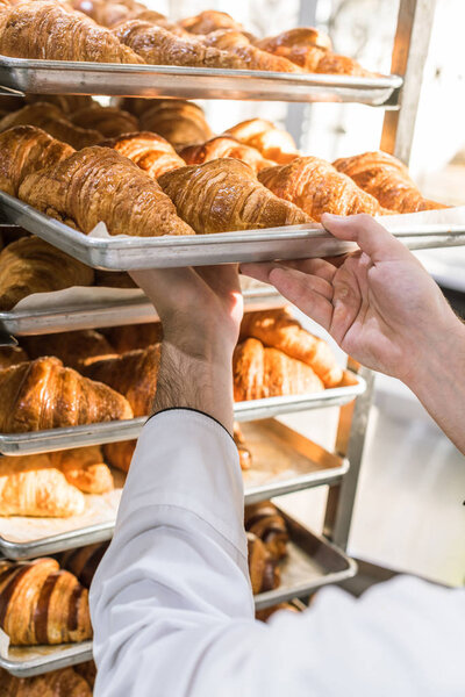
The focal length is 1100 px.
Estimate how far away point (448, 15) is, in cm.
112.7
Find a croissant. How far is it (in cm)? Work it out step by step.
Position in the image: (102, 195)
Endpoints: (28, 177), (193, 232)
Apparent span = sqrt((193 - 28)^2 + (232 - 177)^2) = 174 px
Physical span ≈ 14.5 cm
Depth = focal length * physical span / apparent span = 1100 * 14.5 / 174 = 91.7 cm
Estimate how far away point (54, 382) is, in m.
1.055
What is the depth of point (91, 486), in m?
1.120
